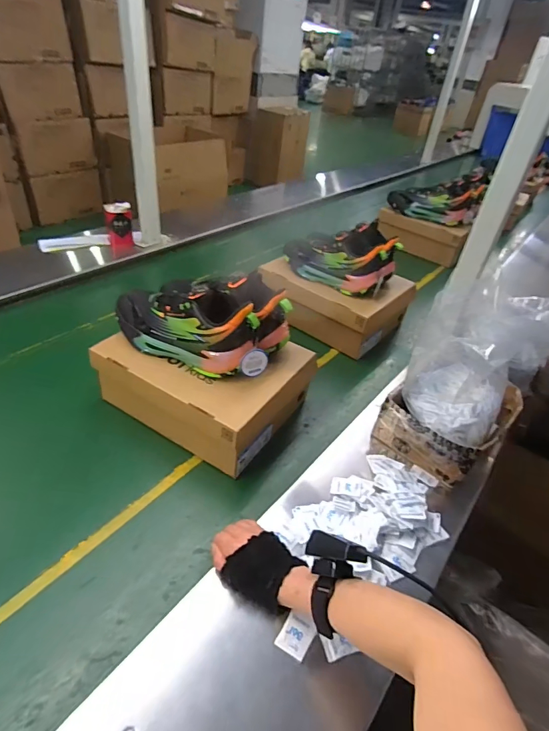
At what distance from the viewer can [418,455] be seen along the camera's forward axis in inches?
27.52

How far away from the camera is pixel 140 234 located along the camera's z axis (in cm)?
126.3

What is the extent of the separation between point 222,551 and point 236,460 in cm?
15.3

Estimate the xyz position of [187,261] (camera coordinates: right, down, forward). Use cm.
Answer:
(-26.4, -31.4, 126.2)

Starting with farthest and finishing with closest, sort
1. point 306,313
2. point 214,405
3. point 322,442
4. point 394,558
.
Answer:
point 306,313, point 322,442, point 214,405, point 394,558

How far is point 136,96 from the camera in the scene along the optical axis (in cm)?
103.6

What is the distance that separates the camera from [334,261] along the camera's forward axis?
94.4 centimetres

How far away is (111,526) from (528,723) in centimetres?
72.8

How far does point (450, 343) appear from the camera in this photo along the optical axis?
0.781 metres

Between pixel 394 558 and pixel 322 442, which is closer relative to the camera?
pixel 394 558

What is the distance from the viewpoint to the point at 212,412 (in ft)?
2.062

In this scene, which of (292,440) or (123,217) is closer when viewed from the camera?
(292,440)

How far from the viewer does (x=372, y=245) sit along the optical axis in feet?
3.019

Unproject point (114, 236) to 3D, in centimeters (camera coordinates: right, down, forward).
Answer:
(-46.7, -37.8, 121.9)

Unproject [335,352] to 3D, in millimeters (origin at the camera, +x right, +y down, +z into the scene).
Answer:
(145, -31, 990)

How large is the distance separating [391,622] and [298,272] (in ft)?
2.604

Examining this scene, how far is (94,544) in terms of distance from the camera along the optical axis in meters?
0.578

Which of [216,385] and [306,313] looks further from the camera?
[306,313]

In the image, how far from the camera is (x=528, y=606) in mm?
1197

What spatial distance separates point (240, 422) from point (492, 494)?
38.33 inches

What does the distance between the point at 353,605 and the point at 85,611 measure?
0.333 metres

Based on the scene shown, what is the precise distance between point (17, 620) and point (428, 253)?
147.9 cm

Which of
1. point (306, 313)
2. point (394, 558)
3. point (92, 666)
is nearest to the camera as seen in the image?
point (92, 666)
